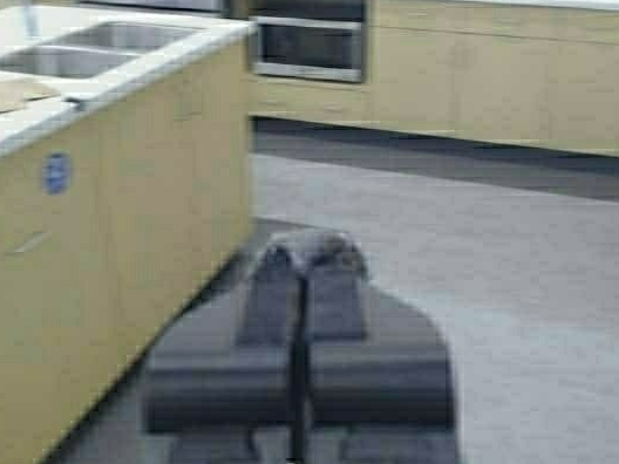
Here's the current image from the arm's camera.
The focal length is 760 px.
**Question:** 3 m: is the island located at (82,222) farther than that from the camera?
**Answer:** No

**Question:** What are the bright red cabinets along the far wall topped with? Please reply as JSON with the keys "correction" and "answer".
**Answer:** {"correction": "The cabinets along the far wall are not bright red; they are a pale yellowish tan.", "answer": "They are topped with a light-coloured countertop."}

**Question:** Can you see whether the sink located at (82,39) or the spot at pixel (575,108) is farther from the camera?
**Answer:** The spot at pixel (575,108)

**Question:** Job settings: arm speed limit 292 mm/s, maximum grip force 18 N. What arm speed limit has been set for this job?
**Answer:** The arm speed limit is 292 mm/s.

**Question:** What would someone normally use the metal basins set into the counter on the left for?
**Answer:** They are normally used for washing dishes, food or hands.

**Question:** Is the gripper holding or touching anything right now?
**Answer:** No, the gripper doesn't appear to be holding or touching anything.

